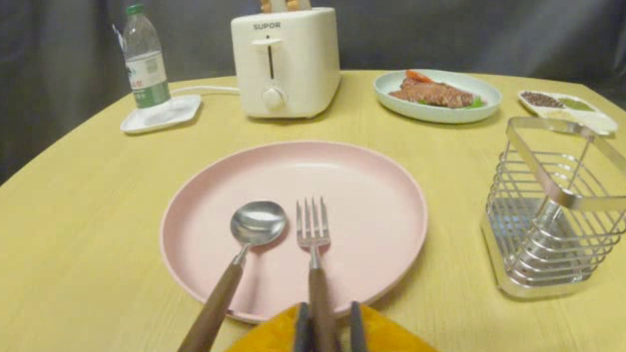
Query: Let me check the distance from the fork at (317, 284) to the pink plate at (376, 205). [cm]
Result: 11.6 cm
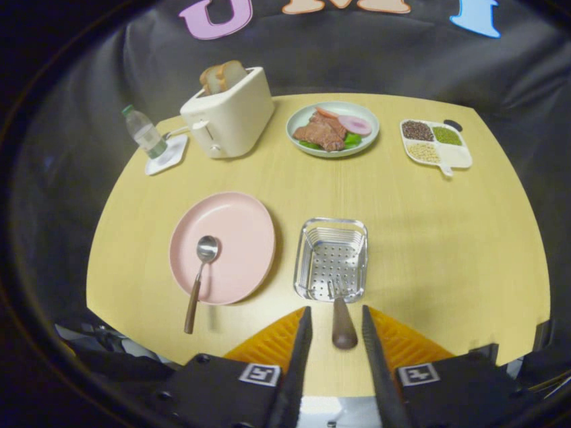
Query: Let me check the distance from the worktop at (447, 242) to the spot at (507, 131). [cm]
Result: 72.3 cm
